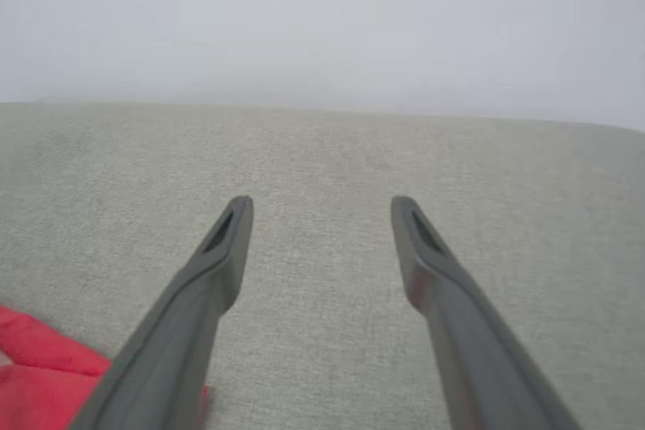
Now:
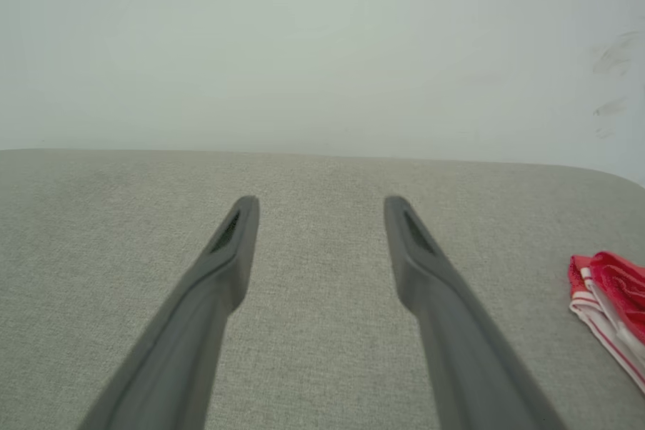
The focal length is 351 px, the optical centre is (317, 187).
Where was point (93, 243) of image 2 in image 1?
[39, 228]
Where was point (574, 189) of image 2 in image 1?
[610, 162]
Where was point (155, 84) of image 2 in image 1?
[127, 24]
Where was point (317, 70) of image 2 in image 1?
[310, 3]
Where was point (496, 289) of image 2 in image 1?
[493, 304]
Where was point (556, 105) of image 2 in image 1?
[600, 46]
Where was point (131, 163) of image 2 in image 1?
[97, 122]
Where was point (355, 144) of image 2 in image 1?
[356, 92]
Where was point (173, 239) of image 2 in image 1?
[124, 225]
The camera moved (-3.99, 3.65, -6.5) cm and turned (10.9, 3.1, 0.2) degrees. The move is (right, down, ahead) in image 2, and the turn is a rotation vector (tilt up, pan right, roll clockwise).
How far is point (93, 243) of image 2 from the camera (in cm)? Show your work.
Match in image 1: (39, 228)
Lens distortion: too large to triangulate
Depth by eye ≈ 34.2 cm
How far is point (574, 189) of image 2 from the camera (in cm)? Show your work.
Match in image 1: (610, 162)
Lens distortion: too large to triangulate
Depth by eye ≈ 41.3 cm
